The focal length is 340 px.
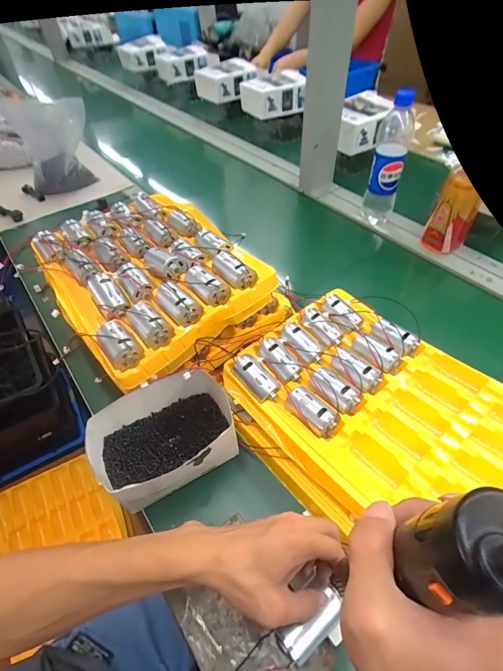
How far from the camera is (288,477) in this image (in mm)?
402

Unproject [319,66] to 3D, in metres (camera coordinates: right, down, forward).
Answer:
(0.131, -0.517, 0.660)

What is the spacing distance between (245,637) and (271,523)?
0.112 metres

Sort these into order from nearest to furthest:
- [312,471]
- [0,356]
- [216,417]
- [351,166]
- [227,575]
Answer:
[227,575] → [312,471] → [216,417] → [0,356] → [351,166]

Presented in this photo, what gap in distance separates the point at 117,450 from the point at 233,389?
15.5 centimetres

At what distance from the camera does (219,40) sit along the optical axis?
5.008 ft

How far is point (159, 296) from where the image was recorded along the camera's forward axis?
1.424 feet

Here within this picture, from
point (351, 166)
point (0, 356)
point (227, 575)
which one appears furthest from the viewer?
point (351, 166)

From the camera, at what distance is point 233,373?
17.25 inches

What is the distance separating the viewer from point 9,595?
26.5 centimetres

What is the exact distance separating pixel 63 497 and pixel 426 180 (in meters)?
1.259

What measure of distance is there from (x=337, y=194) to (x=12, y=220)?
0.780 metres

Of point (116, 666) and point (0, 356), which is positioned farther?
point (0, 356)

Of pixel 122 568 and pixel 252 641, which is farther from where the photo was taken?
pixel 252 641

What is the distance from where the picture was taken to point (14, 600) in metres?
0.265

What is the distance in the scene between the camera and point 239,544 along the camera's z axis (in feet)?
0.917

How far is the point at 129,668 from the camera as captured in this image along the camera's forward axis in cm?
40.4

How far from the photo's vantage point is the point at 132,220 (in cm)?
55.7

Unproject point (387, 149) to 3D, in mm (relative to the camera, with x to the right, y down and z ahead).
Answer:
(258, -355, 654)

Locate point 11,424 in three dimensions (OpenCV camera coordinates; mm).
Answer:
(-526, 196, 753)

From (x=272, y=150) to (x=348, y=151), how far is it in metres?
0.385

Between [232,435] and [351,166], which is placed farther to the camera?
[351,166]

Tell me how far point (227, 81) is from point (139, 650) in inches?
55.31
